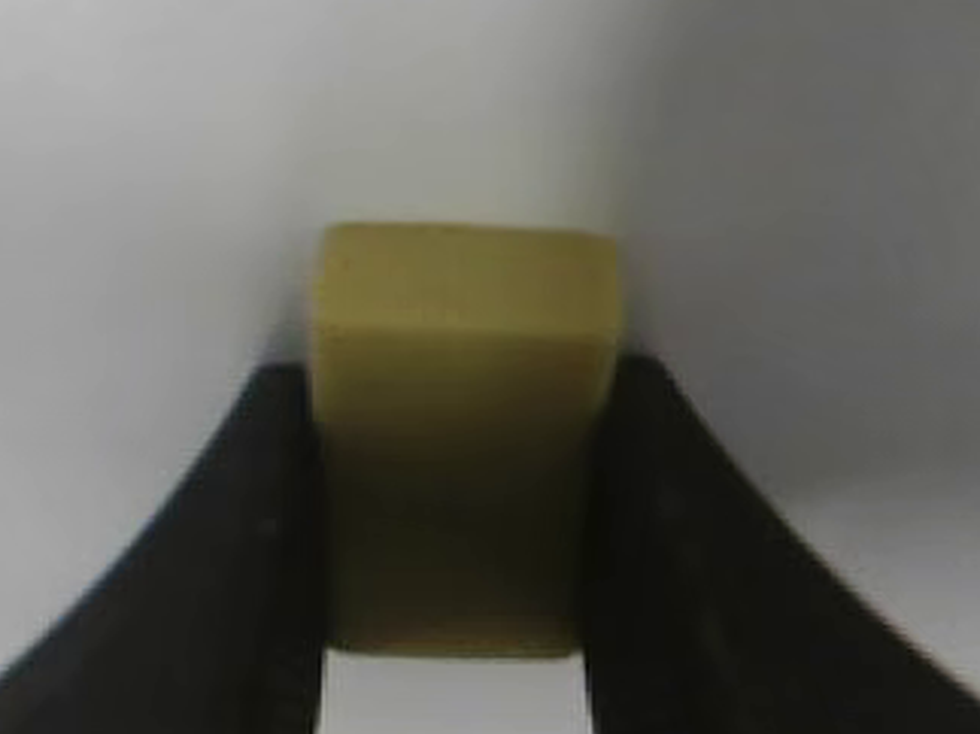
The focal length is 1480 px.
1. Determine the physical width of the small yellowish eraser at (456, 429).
0.019 m
